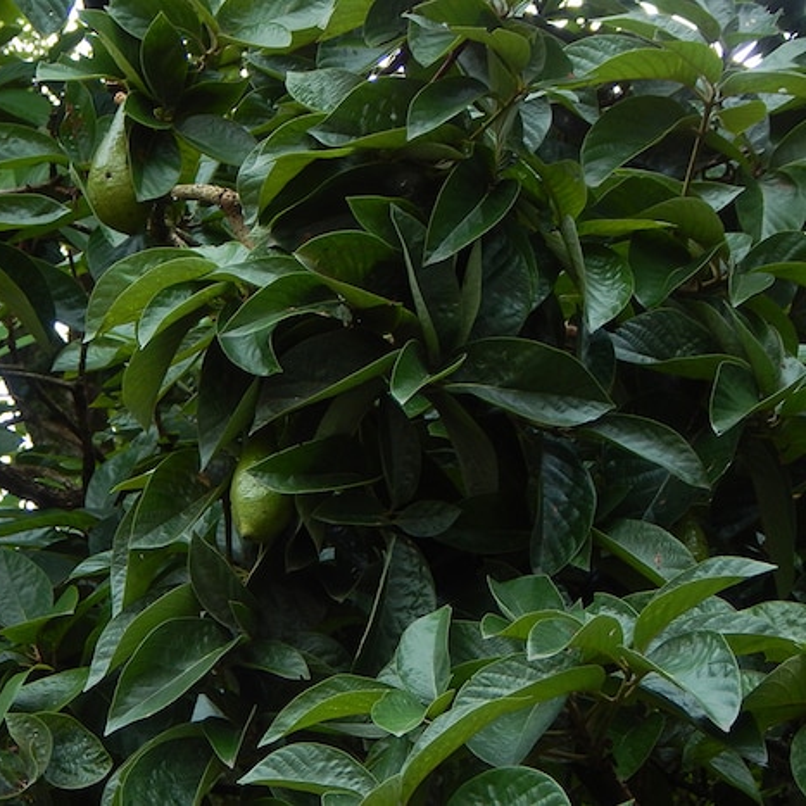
[request] teleop here, will the green leaf near x=532, y=382 fit between the pads at 0.09 ft open?
[reply] nope
[request] teleop here, will the tree branch near x=221, y=202 fit between the pads at 0.2 ft open?
[reply] yep
